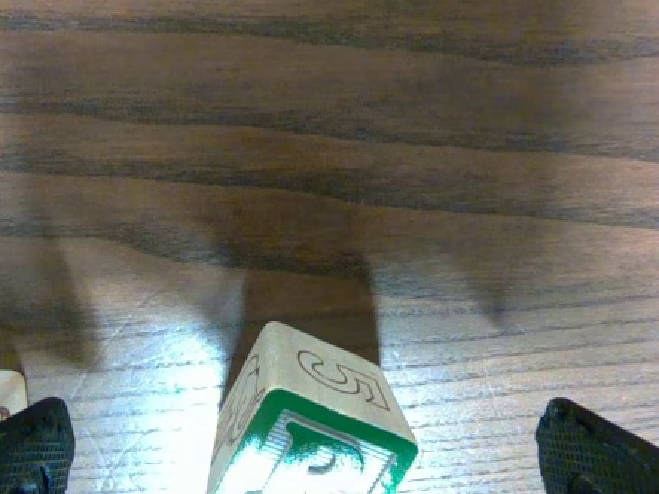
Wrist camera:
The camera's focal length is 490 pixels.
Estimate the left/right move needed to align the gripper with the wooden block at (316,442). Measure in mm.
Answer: Measured left/right from the fingertips, the wooden block at (316,442) sits 4 mm to the right.
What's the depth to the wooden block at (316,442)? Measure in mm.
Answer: Judging by eye, the wooden block at (316,442) is 83 mm from the camera.
